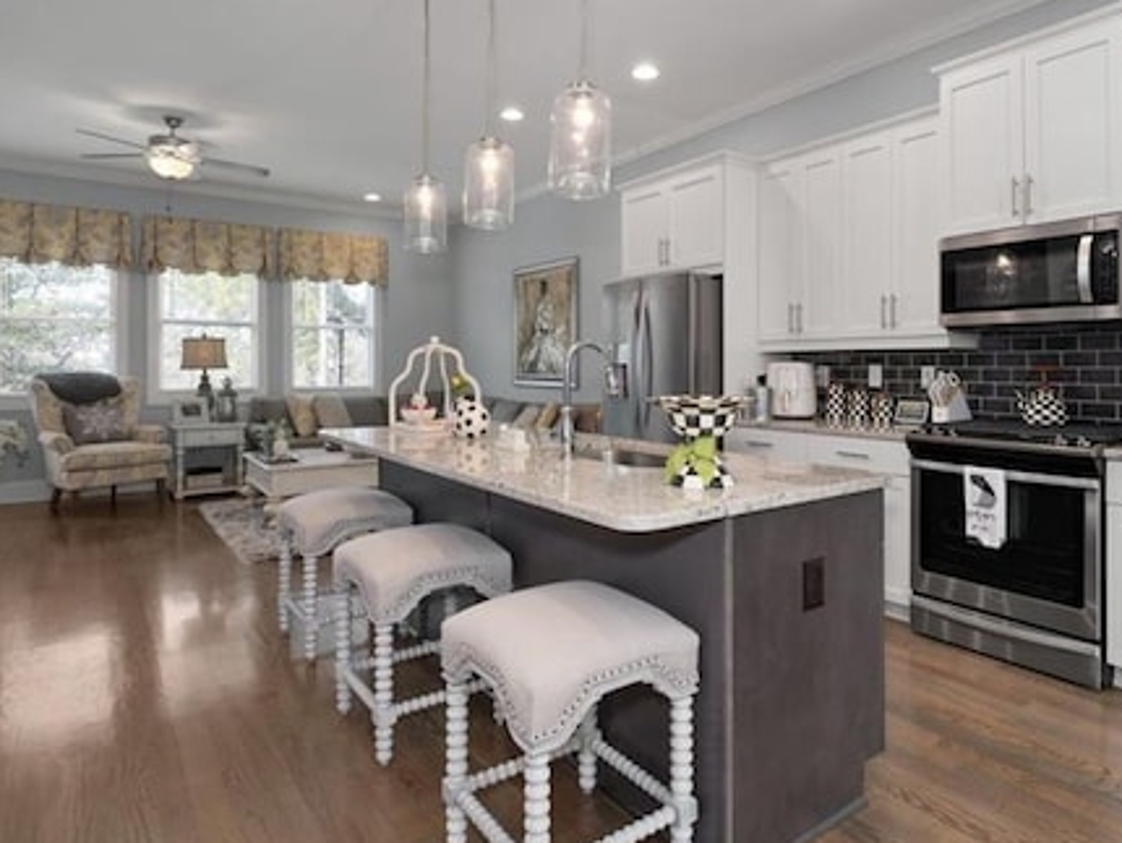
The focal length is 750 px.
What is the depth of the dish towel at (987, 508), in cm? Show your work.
Edges: (985, 468), (988, 548)
True size ≈ 31.5 cm
Size in the image = sqrt((988 - 985)^2 + (548 - 468)^2) = 80 px
Distance from the camera = focal length * true size / size in the image = 750 * 31.5 / 80 = 295.3 cm
